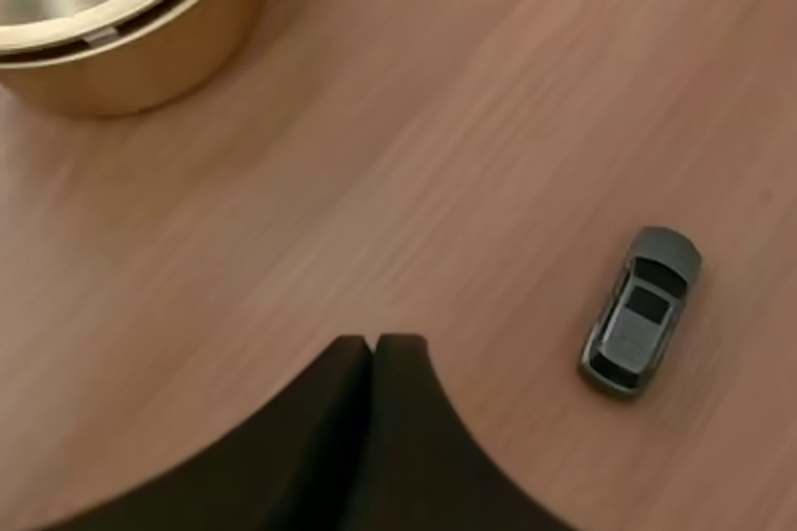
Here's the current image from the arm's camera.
Do you know how wide the car located at (628, 338) is?
(1) 0.024 m
(2) 0.150 m
(3) 0.045 m
(4) 0.082 m
(1) 0.024 m
how long the car located at (628, 338) is?
(1) 0.142 m
(2) 0.684 m
(3) 0.065 m
(4) 0.312 m
(3) 0.065 m
